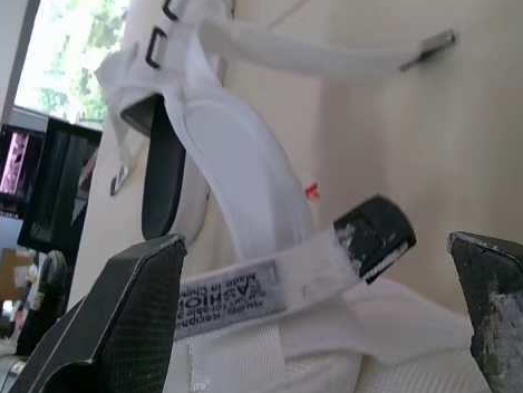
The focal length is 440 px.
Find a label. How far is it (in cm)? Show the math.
Position in the image: (226, 300)
Edges: (218, 275), (231, 324)
Span in pixels = sqrt((231 - 218)^2 + (324 - 275)^2) = 51 px
Real span: about 1.3 cm
Distance from the camera = focal length * real span / span in pixels = 440 * 1.3 / 51 = 11.2 cm
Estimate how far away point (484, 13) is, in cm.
15.2
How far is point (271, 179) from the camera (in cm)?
13.1
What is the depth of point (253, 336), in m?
0.115
